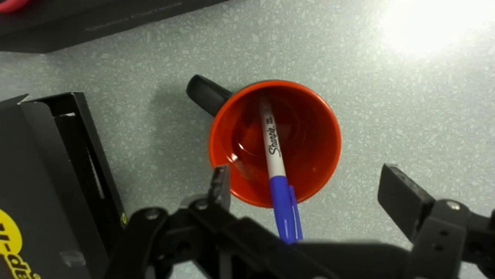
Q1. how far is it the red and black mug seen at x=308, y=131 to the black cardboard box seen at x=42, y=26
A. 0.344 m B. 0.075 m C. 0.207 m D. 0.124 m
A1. C

